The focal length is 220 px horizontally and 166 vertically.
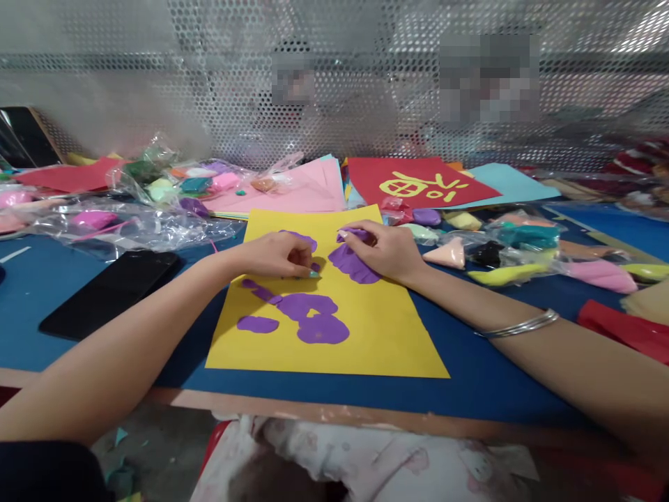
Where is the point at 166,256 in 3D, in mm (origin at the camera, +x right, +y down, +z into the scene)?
(-229, 10, 261)

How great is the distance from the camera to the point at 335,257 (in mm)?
321

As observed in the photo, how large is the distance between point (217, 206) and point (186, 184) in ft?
0.32

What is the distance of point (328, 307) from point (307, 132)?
594mm

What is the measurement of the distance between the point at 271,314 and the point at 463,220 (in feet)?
1.20

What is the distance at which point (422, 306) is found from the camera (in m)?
0.28

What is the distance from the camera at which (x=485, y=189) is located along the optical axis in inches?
18.11

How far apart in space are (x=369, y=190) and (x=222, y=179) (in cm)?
30.2

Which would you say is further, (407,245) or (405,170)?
(405,170)

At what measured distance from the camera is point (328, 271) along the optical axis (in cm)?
29.6

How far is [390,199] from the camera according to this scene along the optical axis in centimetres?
40.1

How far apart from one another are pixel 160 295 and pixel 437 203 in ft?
1.50

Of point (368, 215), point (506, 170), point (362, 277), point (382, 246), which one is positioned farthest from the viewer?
point (506, 170)

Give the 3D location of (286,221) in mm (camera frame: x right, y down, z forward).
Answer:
(-79, -64, 358)

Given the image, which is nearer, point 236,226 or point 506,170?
point 236,226

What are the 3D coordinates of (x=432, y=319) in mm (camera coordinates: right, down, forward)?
(99, 96, 263)

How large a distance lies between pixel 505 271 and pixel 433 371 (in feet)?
0.58

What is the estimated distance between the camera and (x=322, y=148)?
600 millimetres

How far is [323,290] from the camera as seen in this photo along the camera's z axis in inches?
10.62

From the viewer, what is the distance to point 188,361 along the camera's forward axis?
0.17m

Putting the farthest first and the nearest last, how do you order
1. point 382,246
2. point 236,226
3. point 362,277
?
1. point 236,226
2. point 362,277
3. point 382,246

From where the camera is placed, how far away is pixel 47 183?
13.41 inches
